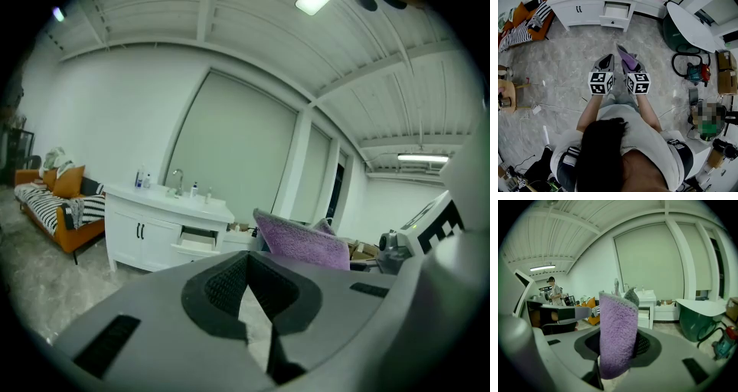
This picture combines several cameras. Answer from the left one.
How much more remote from the camera is the point at (182, 136) than the point at (156, 163)?

About 19.5cm

How much more remote from the camera is the point at (282, 96) than the point at (299, 250)?

About 130.1cm

How much more remote from the camera is the point at (147, 197) than the purple towel near (303, 244)?

About 54.2cm

What's the camera depth reading for the point at (217, 141)?

About 133.3cm

Estimate the camera's range to the point at (213, 121).

About 127.8cm

Measure the straight-line distance from the point at (282, 96) to the purple towel near (303, 244).

About 211.0cm

